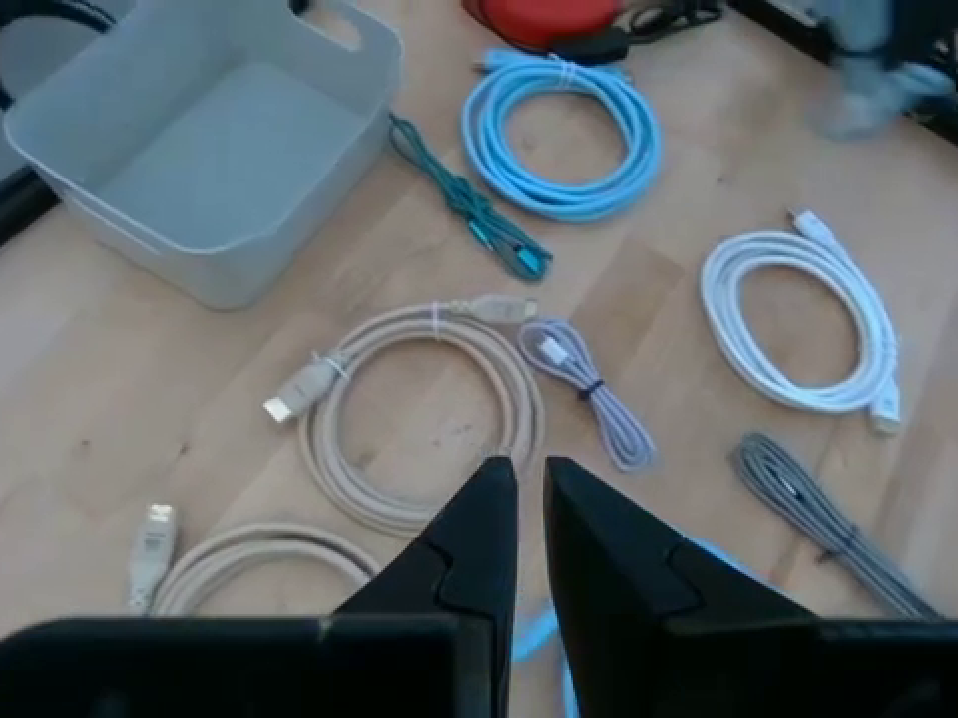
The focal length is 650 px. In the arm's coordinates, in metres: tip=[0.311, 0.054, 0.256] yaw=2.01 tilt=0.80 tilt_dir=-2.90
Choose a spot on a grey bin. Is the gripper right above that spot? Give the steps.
Grey bin: pixel (202, 132)
Going straight down, the gripper lands at: (386, 605)
Offset right in the picture ≈ -0.141 m
Offset up in the picture ≈ 0.297 m
Picture right, in the arm's axes = (cos(yaw), sin(yaw)) = (cos(2.01), sin(2.01)) = (-0.425, 0.905)
Picture up, in the arm's axes = (-sin(yaw), cos(yaw)) = (-0.905, -0.425)
Move = offset right × picture right + offset up × picture up = -0.141 × (-0.425, 0.905) + 0.297 × (-0.905, -0.425) = (-0.209, -0.254) m
Goal = tip + move = (0.311, 0.054) + (-0.209, -0.254) = (0.102, -0.200) m
Length of the move = √((-0.209)² + (-0.254)²) = 0.329 m
Lined up (within 0.02 m)? 0.329 ≥ 0.02, so no
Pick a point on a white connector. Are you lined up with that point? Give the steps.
White connector: pixel (156, 531)
Going straight down, the gripper lands at: (386, 605)
Offset right in the picture ≈ -0.123 m
Offset up in the picture ≈ 0.035 m
Picture right, in the arm's axes = (cos(yaw), sin(yaw)) = (cos(2.01), sin(2.01)) = (-0.425, 0.905)
Picture up, in the arm's axes = (-sin(yaw), cos(yaw)) = (-0.905, -0.425)
Move = offset right × picture right + offset up × picture up = -0.123 × (-0.425, 0.905) + 0.035 × (-0.905, -0.425) = (0.021, -0.126) m
Goal = tip + move = (0.311, 0.054) + (0.021, -0.126) = (0.332, -0.072) m
Length of the move = √(0.021² + (-0.126)²) = 0.128 m
Lined up (within 0.02 m)? 0.128 ≥ 0.02, so no
